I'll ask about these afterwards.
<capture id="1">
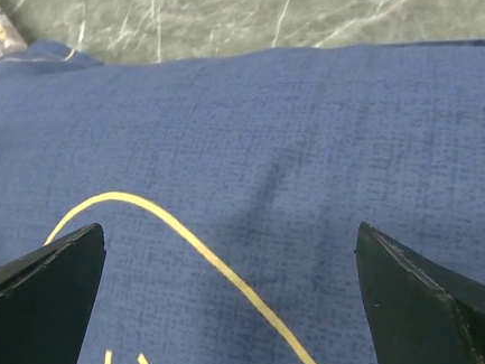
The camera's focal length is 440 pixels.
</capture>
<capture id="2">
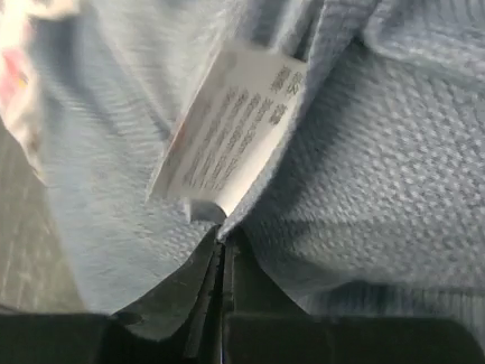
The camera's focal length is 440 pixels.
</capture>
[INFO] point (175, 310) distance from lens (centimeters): 7.8
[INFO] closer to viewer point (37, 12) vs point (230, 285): point (230, 285)
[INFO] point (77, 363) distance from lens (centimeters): 3.2
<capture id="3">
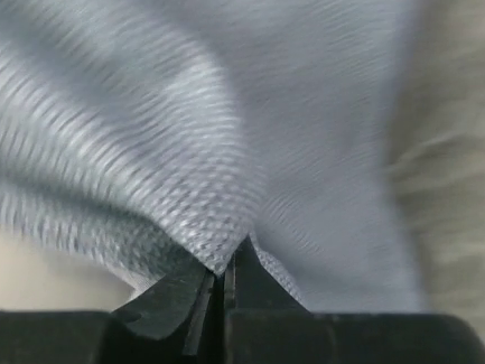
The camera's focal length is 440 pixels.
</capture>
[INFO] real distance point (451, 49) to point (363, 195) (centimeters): 11.7
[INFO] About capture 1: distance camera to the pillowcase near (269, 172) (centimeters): 19.3
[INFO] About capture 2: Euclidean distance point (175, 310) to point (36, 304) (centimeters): 62.3
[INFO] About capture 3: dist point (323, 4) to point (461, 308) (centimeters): 21.3
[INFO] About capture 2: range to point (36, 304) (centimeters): 61.6
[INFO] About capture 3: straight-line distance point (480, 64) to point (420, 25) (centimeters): 4.8
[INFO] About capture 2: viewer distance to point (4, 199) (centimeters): 70.5
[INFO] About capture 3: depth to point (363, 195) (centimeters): 29.5
